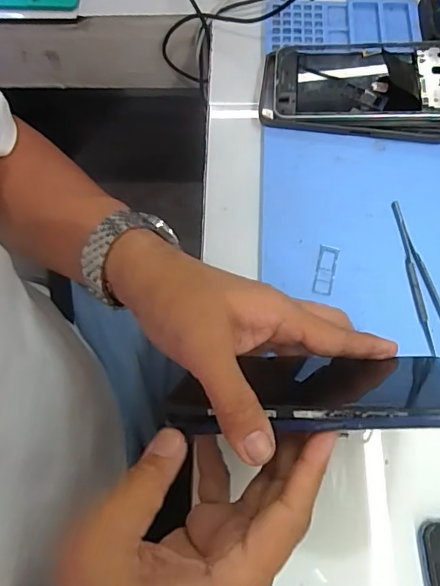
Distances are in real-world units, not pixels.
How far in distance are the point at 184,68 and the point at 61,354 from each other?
348 millimetres

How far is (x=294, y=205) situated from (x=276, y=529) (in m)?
0.240

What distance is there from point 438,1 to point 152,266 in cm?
37.0

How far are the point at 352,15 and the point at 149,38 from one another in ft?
0.700

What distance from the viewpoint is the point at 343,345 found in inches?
11.87

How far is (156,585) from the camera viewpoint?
0.789ft

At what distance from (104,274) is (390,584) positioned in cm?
26.4

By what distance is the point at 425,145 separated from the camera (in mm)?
404

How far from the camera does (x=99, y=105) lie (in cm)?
134.8

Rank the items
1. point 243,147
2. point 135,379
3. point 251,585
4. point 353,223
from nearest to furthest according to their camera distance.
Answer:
point 251,585 → point 353,223 → point 135,379 → point 243,147

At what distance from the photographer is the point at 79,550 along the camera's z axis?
9.59 inches

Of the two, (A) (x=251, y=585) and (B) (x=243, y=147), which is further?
(B) (x=243, y=147)

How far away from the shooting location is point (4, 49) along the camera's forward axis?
533 millimetres

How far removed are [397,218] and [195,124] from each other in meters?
1.052

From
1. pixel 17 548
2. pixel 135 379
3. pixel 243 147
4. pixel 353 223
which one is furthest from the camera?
pixel 243 147

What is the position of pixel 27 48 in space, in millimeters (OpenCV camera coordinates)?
(-214, -275, 527)

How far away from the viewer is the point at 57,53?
531mm

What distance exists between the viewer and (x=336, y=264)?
0.386 meters

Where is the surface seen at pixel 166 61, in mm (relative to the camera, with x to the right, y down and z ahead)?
(-60, -264, 527)

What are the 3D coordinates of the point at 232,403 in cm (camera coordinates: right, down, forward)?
(0.7, 5.2, 26.1)

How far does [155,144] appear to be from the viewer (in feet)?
4.361
